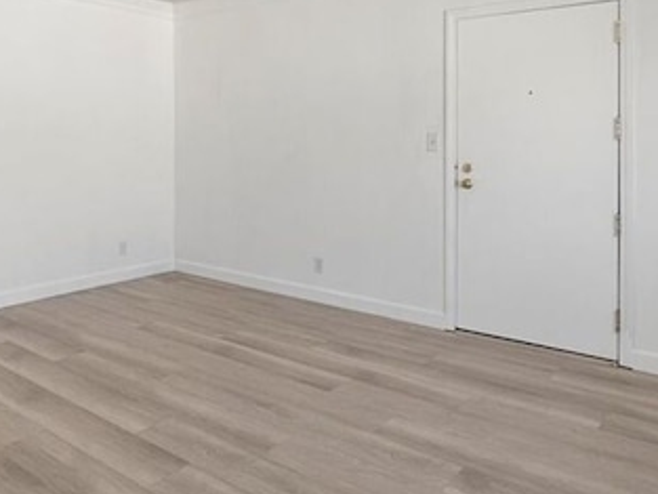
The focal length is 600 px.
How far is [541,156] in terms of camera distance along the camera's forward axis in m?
4.11

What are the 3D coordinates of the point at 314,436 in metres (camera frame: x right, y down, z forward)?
(-0.09, 0.85, 2.89)

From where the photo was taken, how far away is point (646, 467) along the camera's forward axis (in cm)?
283

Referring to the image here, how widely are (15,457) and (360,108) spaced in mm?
3398

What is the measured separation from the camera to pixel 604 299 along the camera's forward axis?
402cm

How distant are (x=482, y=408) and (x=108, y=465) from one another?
1.84m

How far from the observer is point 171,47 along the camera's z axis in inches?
227

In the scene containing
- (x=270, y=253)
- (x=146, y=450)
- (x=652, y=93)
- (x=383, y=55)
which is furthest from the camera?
(x=270, y=253)

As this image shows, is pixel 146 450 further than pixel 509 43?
No

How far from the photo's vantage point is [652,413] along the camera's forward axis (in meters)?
3.37

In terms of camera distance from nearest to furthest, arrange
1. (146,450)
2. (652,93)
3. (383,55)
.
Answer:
(146,450) → (652,93) → (383,55)

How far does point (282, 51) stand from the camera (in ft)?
16.6

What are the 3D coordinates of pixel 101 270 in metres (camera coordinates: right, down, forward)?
(-2.12, 0.21, 5.37)

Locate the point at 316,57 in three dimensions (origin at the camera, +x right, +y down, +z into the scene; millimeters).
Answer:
(-118, -1596, 4899)

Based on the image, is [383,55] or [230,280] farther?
[230,280]

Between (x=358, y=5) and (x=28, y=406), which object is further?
(x=358, y=5)

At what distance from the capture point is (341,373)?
3.66 meters

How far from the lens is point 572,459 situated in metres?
2.86

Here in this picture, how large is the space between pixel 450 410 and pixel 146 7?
14.7 feet

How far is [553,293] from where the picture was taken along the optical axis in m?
4.19

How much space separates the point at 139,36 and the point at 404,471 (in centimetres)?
455

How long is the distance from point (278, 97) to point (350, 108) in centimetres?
72

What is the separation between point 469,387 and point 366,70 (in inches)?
97.0
